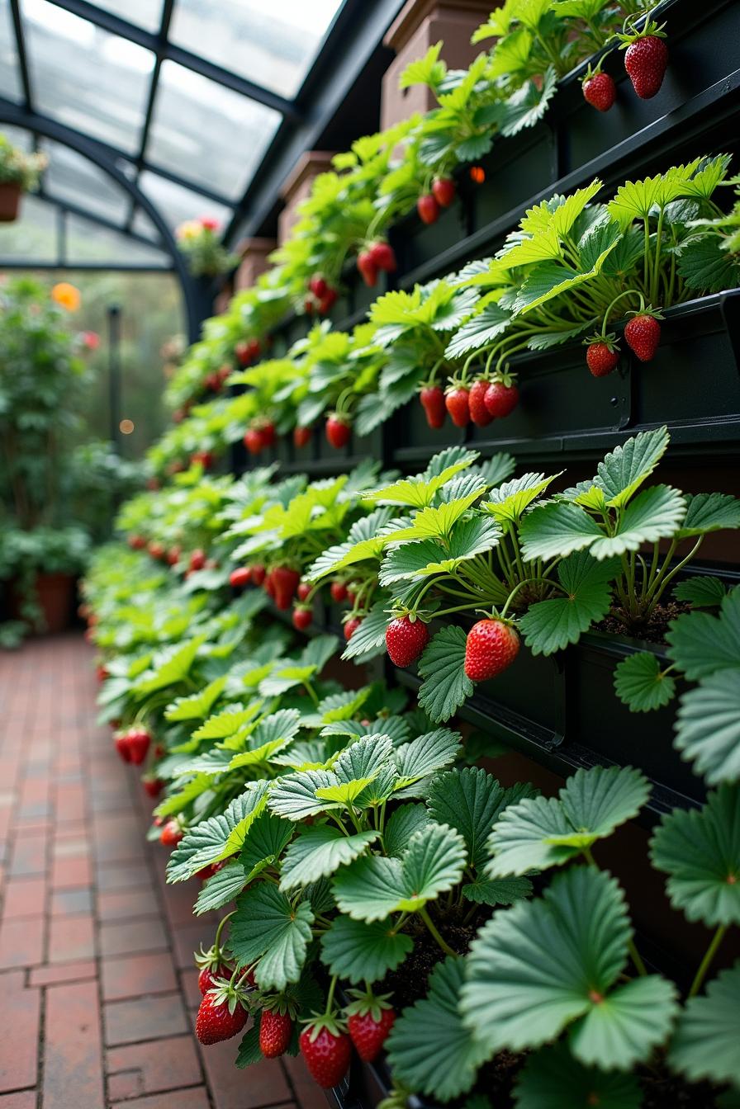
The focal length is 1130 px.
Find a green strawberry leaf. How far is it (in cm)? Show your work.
Pixel: (565, 977)
Opposite edges: (478, 935), (669, 1026)
Apparent span = sqrt((669 - 478)^2 + (1026 - 935)^2) = 212 px
Physical span: about 9.8 cm
Depth = focal length * physical span / apparent span = 1130 * 9.8 / 212 = 52.2 cm
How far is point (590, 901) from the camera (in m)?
0.543
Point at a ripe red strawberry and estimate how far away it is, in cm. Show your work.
Pixel: (647, 64)
Opposite edges: (645, 99), (648, 35)
Apparent span = sqrt((648 - 645)^2 + (99 - 35)^2) = 64 px
Physical span: about 4.0 cm
Depth = focal length * physical span / apparent span = 1130 * 4.0 / 64 = 70.6 cm
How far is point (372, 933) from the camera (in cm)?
63.6
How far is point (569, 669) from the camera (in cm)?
72.4
